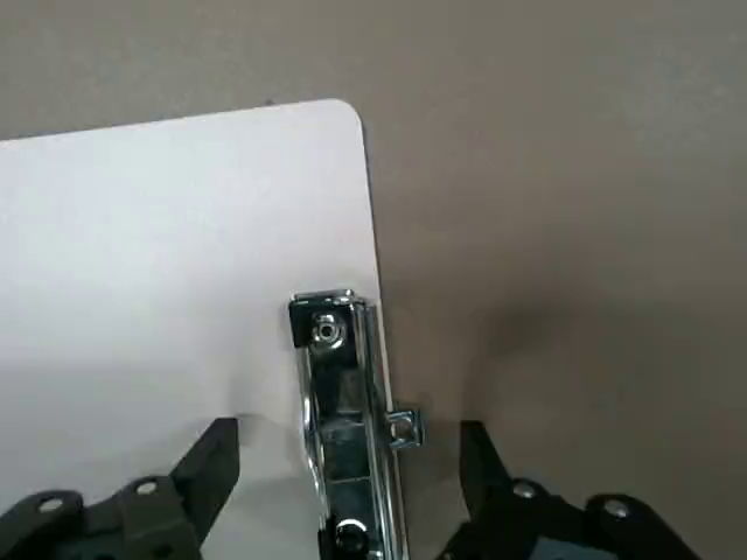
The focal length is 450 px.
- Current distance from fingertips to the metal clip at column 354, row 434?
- 1.2cm
